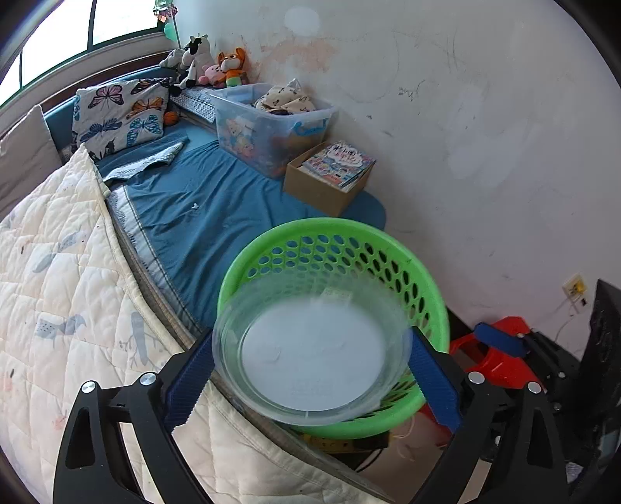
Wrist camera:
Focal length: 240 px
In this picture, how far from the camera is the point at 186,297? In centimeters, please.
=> 51.0 cm.
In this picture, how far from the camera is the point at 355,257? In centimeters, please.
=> 35.7 cm.
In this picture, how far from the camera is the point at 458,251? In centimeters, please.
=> 74.4 cm.
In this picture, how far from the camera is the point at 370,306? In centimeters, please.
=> 11.6 cm.
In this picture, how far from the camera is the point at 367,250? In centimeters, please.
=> 34.4 cm.
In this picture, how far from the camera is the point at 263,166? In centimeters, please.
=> 77.1 cm.
